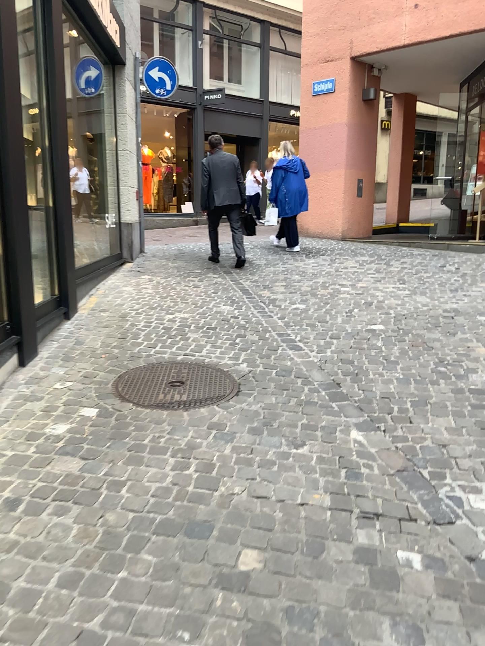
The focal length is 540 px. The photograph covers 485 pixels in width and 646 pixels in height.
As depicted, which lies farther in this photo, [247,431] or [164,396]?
[164,396]

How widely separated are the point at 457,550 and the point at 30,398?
2213 mm

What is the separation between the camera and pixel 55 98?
4.10 metres

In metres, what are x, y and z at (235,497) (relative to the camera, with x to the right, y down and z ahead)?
(-0.03, 0.73, 2.16)

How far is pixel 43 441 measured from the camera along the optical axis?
8.22 feet

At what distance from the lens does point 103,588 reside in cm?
166

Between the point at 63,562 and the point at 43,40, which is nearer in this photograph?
the point at 63,562

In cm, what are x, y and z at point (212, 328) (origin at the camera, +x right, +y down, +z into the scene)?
(-24, 10, 435)

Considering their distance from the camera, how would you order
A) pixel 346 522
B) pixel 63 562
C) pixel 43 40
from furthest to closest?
pixel 43 40 → pixel 346 522 → pixel 63 562

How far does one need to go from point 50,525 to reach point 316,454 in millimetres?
1195

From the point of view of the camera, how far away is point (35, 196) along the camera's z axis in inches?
160

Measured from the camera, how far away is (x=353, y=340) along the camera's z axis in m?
4.15

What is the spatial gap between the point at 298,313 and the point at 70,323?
1952mm

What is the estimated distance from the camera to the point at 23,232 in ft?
10.8

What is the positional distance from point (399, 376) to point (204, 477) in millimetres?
1699

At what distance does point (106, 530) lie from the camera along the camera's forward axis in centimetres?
192

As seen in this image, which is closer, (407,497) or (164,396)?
(407,497)

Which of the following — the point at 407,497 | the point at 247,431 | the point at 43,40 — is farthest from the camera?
the point at 43,40

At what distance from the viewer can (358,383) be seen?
3.36m

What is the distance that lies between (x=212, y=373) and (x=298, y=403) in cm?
65

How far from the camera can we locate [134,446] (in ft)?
8.23

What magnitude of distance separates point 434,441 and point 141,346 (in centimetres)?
212

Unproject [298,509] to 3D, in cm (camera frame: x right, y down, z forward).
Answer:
(22, 76, 210)
